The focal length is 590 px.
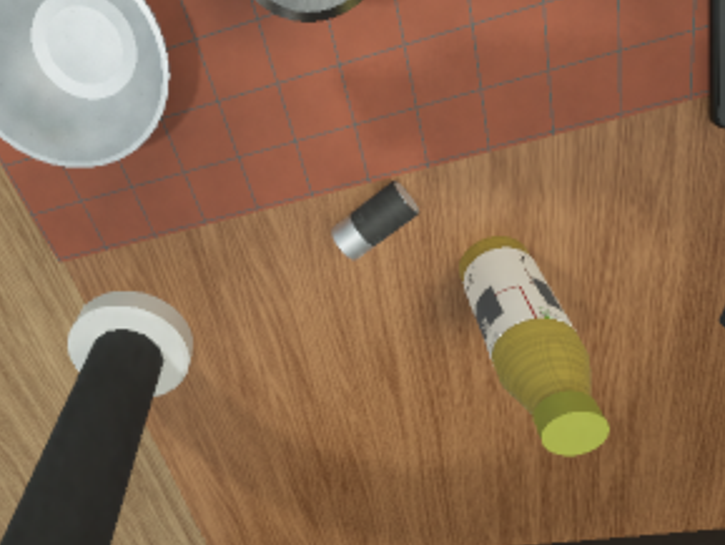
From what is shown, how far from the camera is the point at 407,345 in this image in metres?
0.45

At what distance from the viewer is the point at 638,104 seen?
1.190ft

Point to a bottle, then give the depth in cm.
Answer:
[533, 345], 32.1 cm

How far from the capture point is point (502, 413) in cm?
49.9

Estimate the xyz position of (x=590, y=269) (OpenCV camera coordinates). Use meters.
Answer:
(0.149, -0.003, 0.426)

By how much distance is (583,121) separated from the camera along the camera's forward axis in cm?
36.5

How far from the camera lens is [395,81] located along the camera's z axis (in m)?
0.34

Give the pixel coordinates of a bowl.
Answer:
(58, 53)

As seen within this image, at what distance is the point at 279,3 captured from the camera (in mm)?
189

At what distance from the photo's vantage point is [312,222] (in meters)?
0.39

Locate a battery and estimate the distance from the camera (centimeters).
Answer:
[375, 219], 36.2 centimeters

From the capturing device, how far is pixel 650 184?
39.4cm

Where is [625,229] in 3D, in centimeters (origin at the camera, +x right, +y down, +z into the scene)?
(16.5, -2.8, 41.1)
